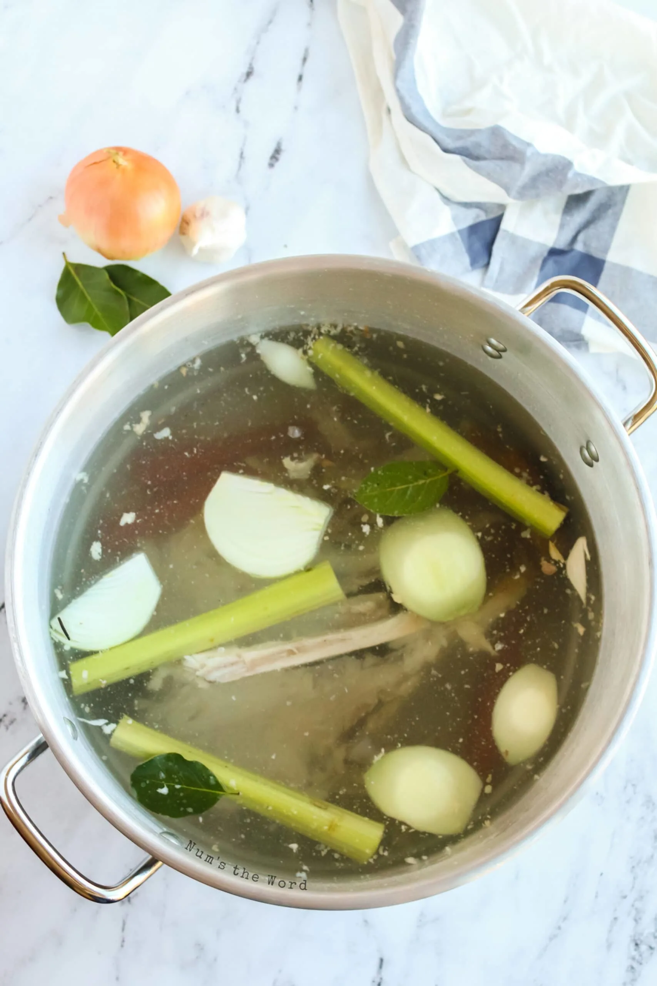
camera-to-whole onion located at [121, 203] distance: 73.9 cm
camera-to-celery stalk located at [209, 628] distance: 73.0 cm
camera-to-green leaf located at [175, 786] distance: 70.3 cm
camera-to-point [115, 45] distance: 80.2 cm
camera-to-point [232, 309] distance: 72.0 cm
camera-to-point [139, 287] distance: 77.5 cm
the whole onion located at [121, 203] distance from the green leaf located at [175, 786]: 36.4 cm
